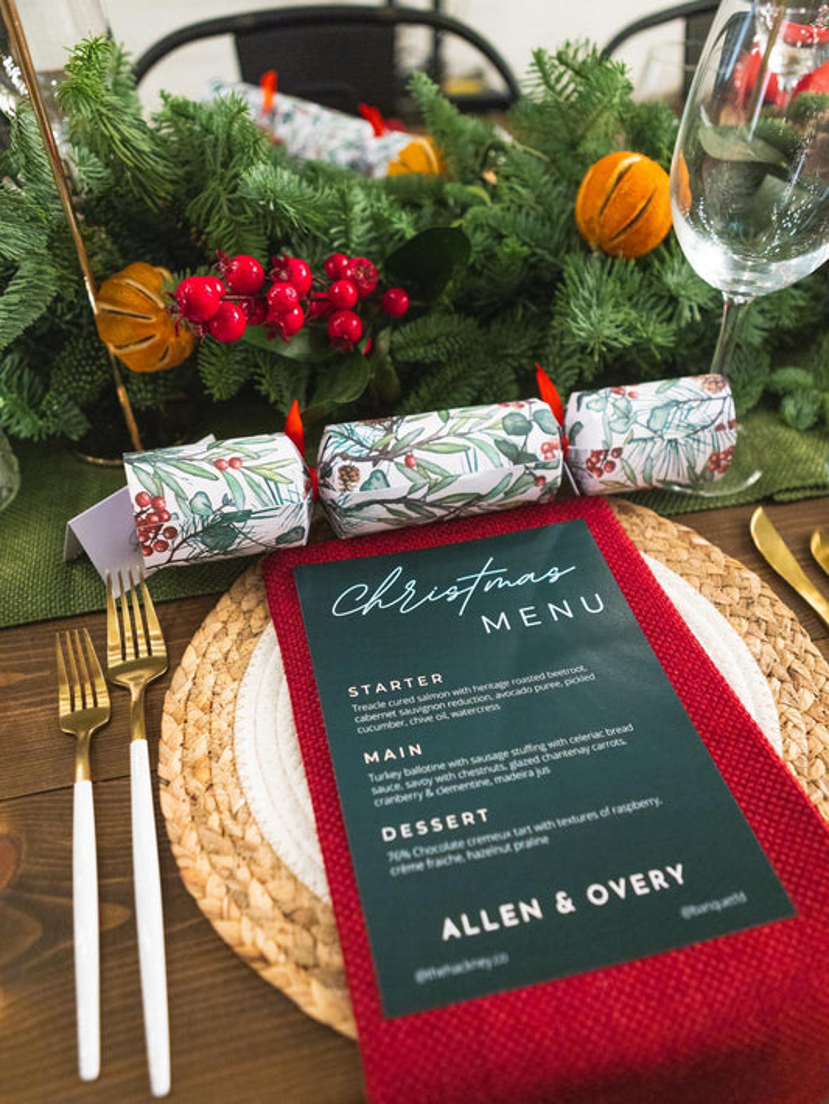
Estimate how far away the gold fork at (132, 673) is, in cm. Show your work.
Endpoints: (146, 583), (149, 1079)
Actual size ≈ 25.7 cm
Size in the image = √((149 − 146)² + (1079 − 583)²) = 496 px
Focal length ≈ 810 px
Depth = focal length × actual size ÷ size in the image = 810 × 25.7 ÷ 496 = 42.0 cm
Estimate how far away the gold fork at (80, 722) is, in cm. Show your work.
Endpoints: (83, 630), (83, 1080)
Actual size ≈ 22.8 cm
Size in the image = 1080 − 630 = 450 px
Depth = focal length × actual size ÷ size in the image = 810 × 22.8 ÷ 450 = 41.0 cm
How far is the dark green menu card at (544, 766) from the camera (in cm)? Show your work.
Endpoints: (500, 534), (594, 971)
Actual size ≈ 23.0 cm
Size in the image = √((594 − 500)² + (971 − 534)²) = 447 px
Depth = focal length × actual size ÷ size in the image = 810 × 23.0 ÷ 447 = 41.7 cm
